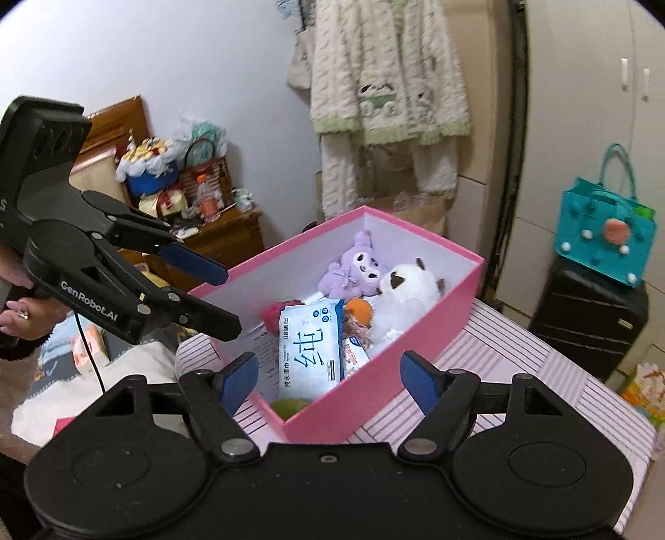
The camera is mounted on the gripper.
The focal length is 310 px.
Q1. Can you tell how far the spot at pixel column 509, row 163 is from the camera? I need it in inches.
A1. The depth of the spot at pixel column 509, row 163 is 25.6 in.

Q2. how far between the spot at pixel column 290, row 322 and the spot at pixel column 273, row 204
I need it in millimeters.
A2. The spot at pixel column 290, row 322 and the spot at pixel column 273, row 204 sit about 1221 mm from each other.

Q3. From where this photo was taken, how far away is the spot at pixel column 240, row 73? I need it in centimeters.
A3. Along the camera's viewing axis, the spot at pixel column 240, row 73 is 104.0 cm out.

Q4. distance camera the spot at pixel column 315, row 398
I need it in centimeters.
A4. Along the camera's viewing axis, the spot at pixel column 315, row 398 is 29.0 cm out.

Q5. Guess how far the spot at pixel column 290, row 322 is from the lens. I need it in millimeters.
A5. From the viewpoint of this photo, the spot at pixel column 290, row 322 is 348 mm away.

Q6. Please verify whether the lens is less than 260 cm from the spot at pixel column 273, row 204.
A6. yes

